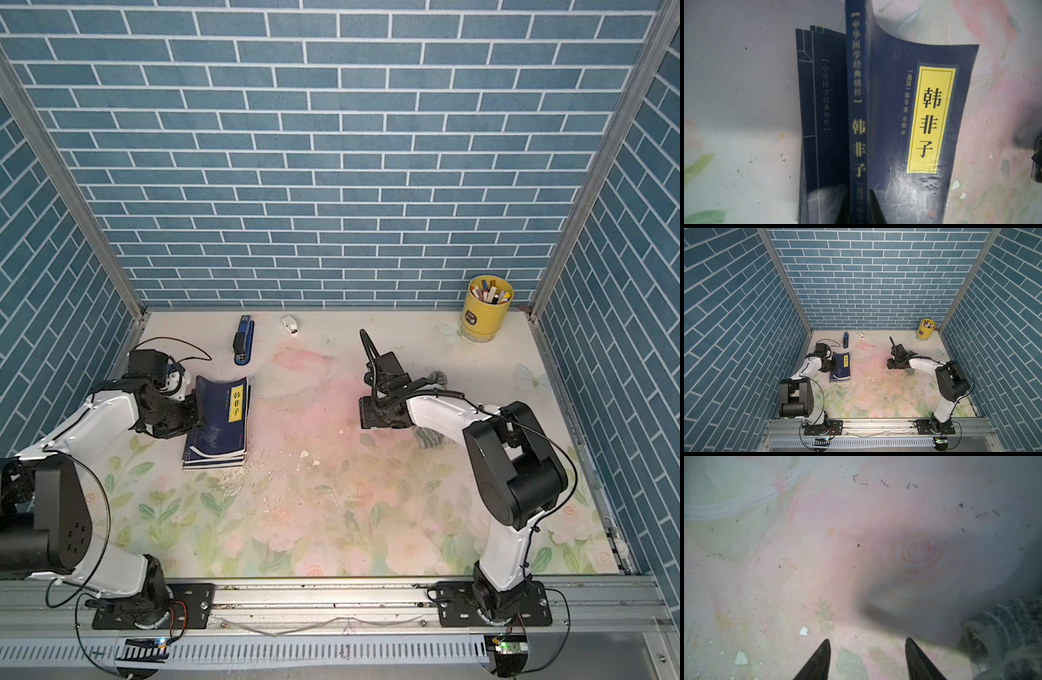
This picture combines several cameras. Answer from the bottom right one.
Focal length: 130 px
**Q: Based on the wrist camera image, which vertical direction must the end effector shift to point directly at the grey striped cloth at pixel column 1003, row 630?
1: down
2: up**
2

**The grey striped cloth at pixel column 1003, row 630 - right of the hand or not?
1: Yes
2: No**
1

